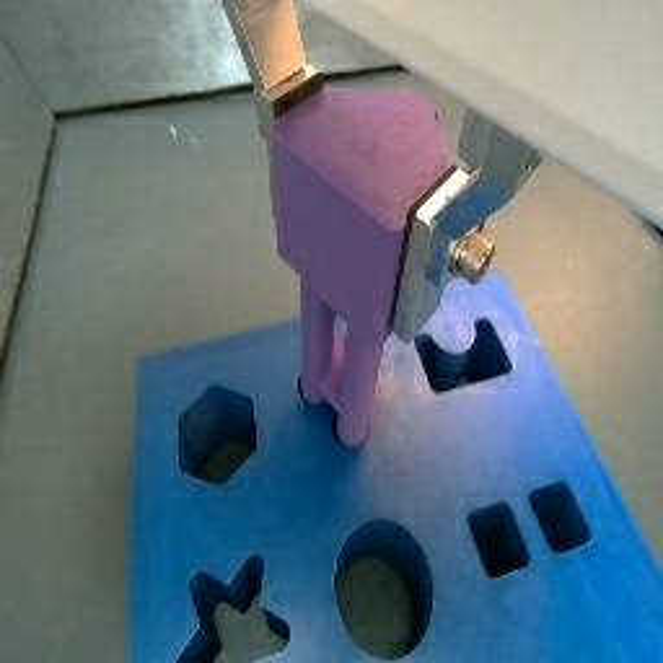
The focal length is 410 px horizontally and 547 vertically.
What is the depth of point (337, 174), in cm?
13.5
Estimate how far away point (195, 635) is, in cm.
16.5
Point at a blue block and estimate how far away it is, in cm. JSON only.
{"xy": [477, 477], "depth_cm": 19.7}
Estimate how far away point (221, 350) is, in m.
0.228
